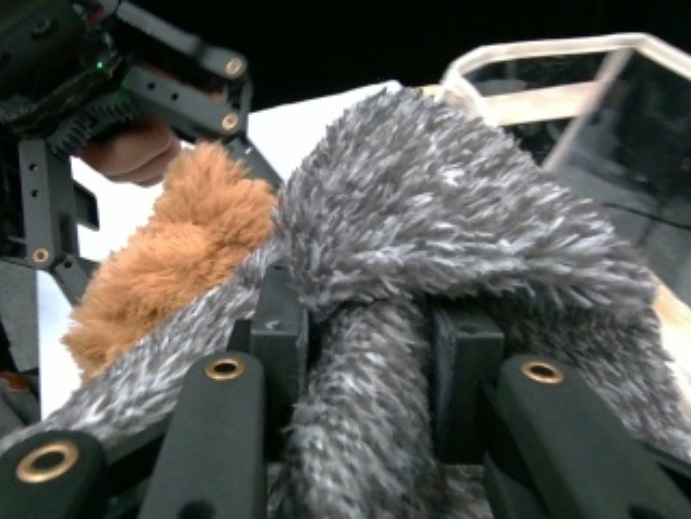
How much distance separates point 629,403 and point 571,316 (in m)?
0.017

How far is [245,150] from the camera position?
0.183 meters

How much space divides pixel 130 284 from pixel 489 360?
0.381ft

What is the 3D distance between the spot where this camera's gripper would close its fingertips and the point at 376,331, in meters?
0.038

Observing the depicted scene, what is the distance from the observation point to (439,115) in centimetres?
9.5

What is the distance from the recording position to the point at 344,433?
6.6 cm

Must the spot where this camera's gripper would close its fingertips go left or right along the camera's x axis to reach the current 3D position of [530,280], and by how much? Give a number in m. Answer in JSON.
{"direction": "right", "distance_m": 0.029}

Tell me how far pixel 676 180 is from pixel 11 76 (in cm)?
43.3

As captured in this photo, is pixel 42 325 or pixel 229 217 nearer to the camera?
pixel 229 217

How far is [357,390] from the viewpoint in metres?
0.070

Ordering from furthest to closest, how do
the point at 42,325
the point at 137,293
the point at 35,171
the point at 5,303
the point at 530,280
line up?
the point at 5,303 → the point at 42,325 → the point at 35,171 → the point at 137,293 → the point at 530,280

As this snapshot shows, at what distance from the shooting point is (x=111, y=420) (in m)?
0.075

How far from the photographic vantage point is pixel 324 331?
0.080 meters

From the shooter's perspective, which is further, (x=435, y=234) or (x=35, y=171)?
(x=35, y=171)

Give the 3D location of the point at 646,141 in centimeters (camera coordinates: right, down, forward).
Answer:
(23.4, -9.2, 38.4)

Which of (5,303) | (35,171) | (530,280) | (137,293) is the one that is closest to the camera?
(530,280)

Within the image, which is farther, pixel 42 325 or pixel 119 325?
pixel 42 325

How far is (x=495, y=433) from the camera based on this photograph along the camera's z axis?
6.8 centimetres

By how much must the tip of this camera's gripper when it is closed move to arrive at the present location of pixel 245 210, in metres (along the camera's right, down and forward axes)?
(-0.034, -0.023, 0.045)

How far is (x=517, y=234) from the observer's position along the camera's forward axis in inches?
3.07

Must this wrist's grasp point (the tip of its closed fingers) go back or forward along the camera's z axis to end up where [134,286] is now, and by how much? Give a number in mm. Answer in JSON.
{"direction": "forward", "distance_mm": 32}

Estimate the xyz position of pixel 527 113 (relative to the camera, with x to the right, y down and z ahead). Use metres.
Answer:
(0.148, -0.119, 0.396)

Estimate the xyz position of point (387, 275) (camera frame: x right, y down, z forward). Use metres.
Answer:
(0.007, 0.003, 0.077)

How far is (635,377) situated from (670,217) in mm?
376

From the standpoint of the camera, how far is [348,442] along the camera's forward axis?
0.214 feet

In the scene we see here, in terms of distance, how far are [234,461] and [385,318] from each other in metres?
0.035

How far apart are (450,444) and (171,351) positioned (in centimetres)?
5.2
